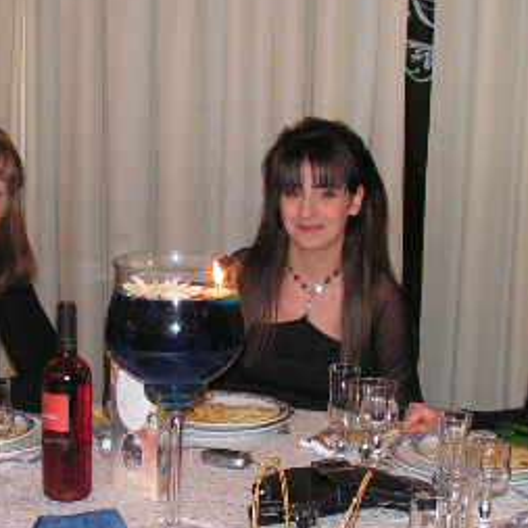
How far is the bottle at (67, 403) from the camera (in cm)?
209.5
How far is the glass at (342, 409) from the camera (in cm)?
225.9
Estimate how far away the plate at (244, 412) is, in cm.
250.7
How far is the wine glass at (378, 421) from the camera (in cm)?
225.3
